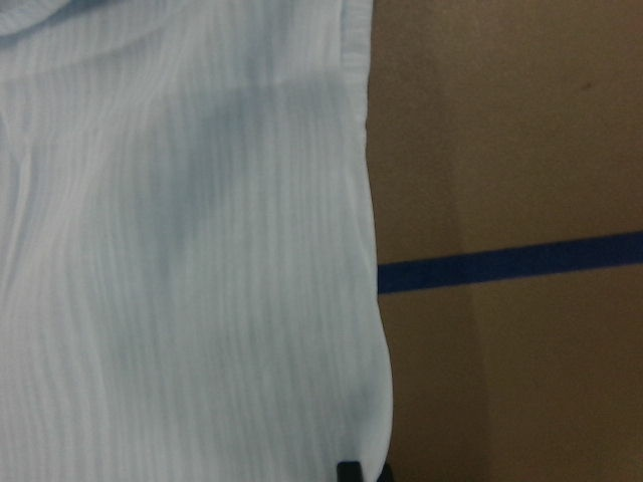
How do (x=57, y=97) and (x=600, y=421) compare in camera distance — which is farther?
(x=57, y=97)

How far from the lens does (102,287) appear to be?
0.157m

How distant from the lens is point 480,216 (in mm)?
151

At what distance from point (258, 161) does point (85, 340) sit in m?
0.085

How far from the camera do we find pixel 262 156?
0.152m

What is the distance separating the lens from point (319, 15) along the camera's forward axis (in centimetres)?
14.4

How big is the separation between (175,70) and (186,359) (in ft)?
0.319

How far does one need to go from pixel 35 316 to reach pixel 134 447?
5.6 cm

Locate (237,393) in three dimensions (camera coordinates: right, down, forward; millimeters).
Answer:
(-28, 51, 155)

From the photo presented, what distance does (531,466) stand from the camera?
0.493 ft

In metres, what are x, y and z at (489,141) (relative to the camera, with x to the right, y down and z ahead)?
(0.054, -0.032, 0.150)

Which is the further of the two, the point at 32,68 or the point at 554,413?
the point at 32,68

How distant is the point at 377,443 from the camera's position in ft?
0.495

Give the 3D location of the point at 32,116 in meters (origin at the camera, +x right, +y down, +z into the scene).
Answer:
(-0.106, -0.045, 0.169)

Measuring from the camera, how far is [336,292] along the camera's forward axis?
15.0cm

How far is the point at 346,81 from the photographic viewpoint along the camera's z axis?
14.4 cm

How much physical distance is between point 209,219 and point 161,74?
5.2 cm

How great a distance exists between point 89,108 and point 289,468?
0.468 feet

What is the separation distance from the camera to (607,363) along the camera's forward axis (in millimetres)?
146

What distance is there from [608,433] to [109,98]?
200mm

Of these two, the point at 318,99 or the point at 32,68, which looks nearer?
the point at 318,99
